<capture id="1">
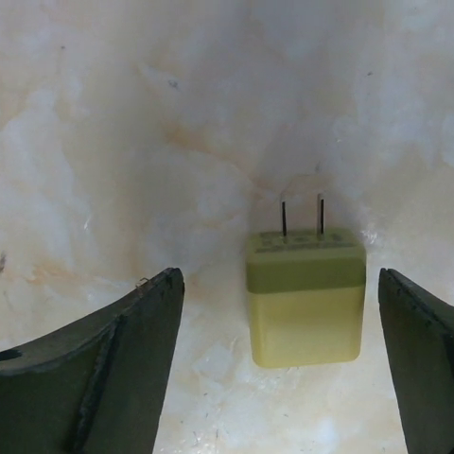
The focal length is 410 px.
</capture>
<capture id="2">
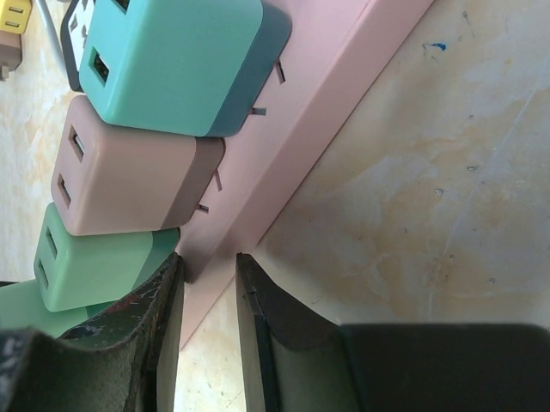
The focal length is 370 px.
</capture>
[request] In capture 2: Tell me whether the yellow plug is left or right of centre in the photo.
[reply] left
